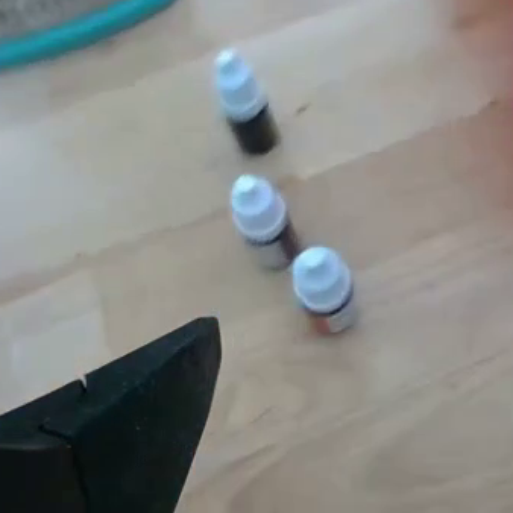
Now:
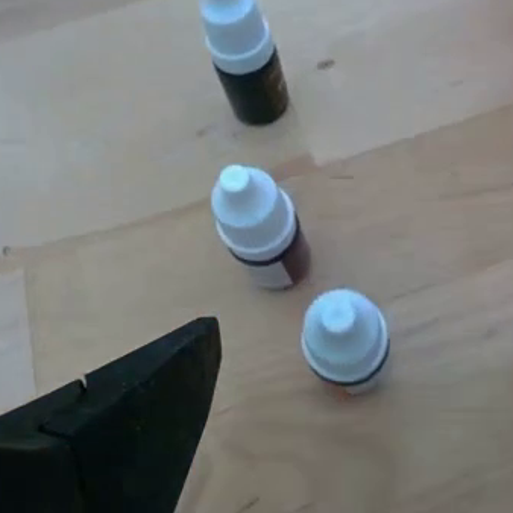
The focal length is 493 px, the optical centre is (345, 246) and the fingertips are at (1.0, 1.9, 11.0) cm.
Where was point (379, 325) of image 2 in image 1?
[341, 269]
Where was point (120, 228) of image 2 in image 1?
[160, 234]
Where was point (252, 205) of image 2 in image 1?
[257, 199]
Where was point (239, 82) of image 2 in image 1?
[241, 128]
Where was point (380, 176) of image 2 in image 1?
[346, 182]
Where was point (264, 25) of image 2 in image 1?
[258, 86]
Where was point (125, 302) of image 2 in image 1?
[167, 286]
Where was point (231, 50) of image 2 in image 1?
[236, 105]
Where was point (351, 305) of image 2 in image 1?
[322, 255]
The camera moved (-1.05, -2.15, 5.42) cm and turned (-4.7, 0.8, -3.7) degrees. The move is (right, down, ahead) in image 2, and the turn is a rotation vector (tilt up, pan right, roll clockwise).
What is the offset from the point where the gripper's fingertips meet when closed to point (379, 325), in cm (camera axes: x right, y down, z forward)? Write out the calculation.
Same point in image 1: (341, 269)
Lens distortion: small
Corrected for the turn = (341, 269) rotated by (4.7, -0.8, 3.7) degrees = (334, 228)
Shift in y = 228 - 325 = -97 px
Pixels from centre = 228 - 246 = -18 px
Depth = (focal length × move down - pixels from centre × move ahead) / shift = (493 × (-2.15) - (-18) × 5.42) / (-97) = (-1059.95 - (-97.56)) / (-97) = -962.39 / (-97) = 9.9 cm
Right of the camera = (x - centre x) × depth / focal length = (379 - 345) × 9.9 / 493 = 0.7 cm
Down from the camera = (y - centre y) × depth / focal length = (325 - 246) × 9.9 / 493 = 1.6 cm
From the fingertips = (right, down, depth) - fingertips = (0.7, 1.6, 9.9) - (1.0, 1.9, 11.0) = (-0.3, -0.3, -1.1) cm
Between the fingers? yes
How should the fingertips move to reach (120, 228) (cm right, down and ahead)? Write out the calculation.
Same point in image 1: (160, 234)
Lens distortion: small
Corrected for the turn = (160, 234) rotated by (4.7, -0.8, 3.7) degrees = (153, 181)
Shift in y = 181 - 228 = -47 px
Pixels from centre = 181 - 246 = -65 px
Depth = (focal length × move down - pixels from centre × move ahead) / shift = (493 × (-2.15) - (-65) × 5.42) / (-47) = (-1059.95 - (-352.3)) / (-47) = -707.65 / (-47) = 15.1 cm
Right of the camera = (x - centre x) × depth / focal length = (120 - 345) × 15.1 / 493 = -6.9 cm
Down from the camera = (y - centre y) × depth / focal length = (228 - 246) × 15.1 / 493 = -0.6 cm
From the fingertips = (right, down, depth) - fingertips = (-6.9, -0.6, 15.1) - (1.0, 1.9, 11.0) = (-7.9, -2.5, 4.1) cm
Between the fingers? no
